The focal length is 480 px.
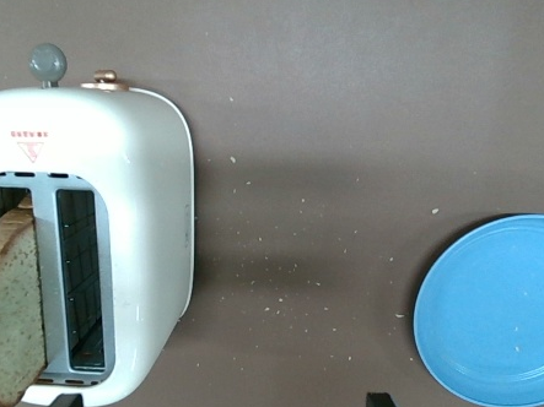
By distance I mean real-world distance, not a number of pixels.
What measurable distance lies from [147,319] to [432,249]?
0.279m

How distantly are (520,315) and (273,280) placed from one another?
9.60 inches

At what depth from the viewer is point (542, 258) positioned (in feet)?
1.479

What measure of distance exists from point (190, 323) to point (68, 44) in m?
0.292

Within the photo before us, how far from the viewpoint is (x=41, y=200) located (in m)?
0.298

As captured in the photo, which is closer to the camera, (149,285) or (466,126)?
(149,285)

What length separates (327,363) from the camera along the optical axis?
48.9 centimetres

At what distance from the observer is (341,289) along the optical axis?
472 millimetres

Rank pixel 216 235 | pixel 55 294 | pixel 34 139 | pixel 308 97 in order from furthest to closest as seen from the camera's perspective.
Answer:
pixel 216 235 → pixel 308 97 → pixel 55 294 → pixel 34 139

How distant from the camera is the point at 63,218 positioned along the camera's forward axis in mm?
310

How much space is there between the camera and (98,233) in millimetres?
297

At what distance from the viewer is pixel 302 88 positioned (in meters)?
0.434

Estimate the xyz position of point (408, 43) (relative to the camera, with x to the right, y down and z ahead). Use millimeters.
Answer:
(119, -139, 423)

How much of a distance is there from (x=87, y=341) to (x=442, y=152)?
34.4cm

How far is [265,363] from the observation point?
0.492 meters

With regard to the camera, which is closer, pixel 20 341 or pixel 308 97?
pixel 20 341

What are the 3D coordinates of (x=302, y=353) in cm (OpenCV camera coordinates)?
(3.2, 15.6, 48.8)
